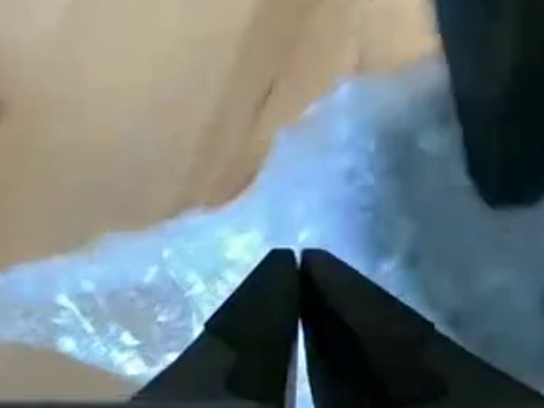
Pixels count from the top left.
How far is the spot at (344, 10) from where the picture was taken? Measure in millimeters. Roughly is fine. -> roughly 293 mm
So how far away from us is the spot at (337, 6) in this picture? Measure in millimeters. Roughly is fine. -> roughly 293 mm
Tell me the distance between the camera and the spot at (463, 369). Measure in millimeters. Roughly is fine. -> roughly 66 mm
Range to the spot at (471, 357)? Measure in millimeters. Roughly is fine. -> roughly 69 mm
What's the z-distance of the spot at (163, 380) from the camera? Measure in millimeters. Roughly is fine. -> roughly 63 mm
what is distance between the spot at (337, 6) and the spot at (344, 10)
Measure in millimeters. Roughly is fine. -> roughly 4 mm
